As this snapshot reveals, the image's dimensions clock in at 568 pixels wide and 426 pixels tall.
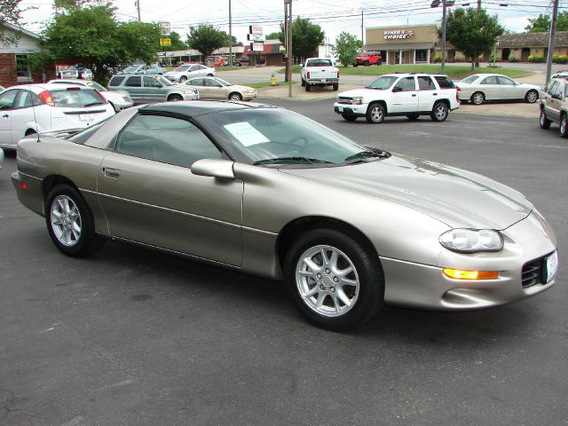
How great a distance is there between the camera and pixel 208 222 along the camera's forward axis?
4457 mm

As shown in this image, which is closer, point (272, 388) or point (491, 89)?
point (272, 388)

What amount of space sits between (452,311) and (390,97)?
1852cm

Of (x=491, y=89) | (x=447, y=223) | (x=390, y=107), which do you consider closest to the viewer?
(x=447, y=223)

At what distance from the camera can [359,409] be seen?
121 inches

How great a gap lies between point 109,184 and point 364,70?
5460 centimetres

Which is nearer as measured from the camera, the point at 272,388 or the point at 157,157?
the point at 272,388

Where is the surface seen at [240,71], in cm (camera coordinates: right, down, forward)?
(-513, -1687, 7156)

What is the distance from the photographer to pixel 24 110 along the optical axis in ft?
40.3

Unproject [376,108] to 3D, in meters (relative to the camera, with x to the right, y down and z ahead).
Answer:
(3.29, -3.70, 21.31)

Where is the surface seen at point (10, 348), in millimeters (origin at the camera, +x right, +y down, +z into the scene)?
(-1734, 857, 3803)

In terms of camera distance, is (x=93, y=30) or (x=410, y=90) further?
(x=93, y=30)

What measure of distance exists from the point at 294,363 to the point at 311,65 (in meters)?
35.3

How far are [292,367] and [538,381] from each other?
1381 millimetres

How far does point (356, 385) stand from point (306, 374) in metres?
0.30

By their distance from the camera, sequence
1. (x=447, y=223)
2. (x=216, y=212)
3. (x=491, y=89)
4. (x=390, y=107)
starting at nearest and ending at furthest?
(x=447, y=223) → (x=216, y=212) → (x=390, y=107) → (x=491, y=89)

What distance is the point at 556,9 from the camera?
2961cm

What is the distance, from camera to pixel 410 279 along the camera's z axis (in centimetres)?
364

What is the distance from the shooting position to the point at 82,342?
3.88 metres

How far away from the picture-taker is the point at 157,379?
11.1 feet

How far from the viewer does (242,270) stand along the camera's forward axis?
4387 mm

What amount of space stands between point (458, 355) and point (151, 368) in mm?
1855

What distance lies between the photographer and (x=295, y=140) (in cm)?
489
